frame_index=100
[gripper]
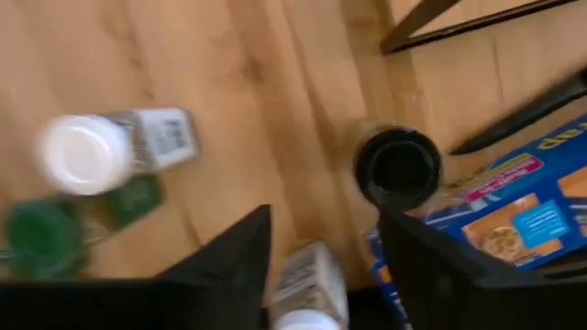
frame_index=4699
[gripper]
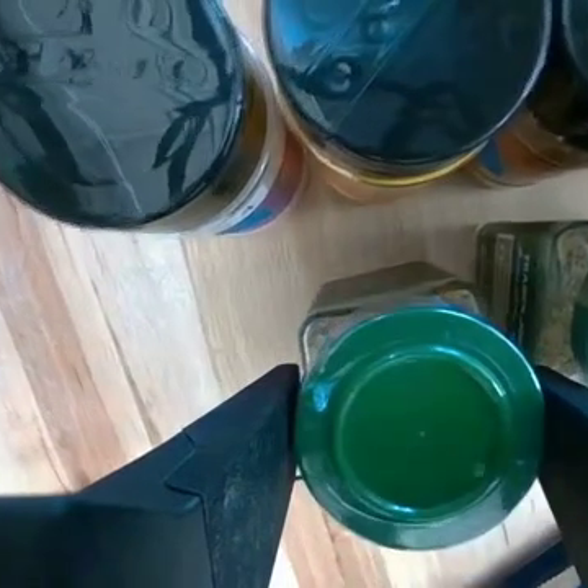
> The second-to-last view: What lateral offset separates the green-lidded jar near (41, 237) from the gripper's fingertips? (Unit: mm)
Around 167 mm to the left.
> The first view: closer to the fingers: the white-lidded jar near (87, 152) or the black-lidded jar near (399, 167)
Looks like the black-lidded jar.
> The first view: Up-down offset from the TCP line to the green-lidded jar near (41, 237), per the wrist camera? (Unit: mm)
Roughly 47 mm down.
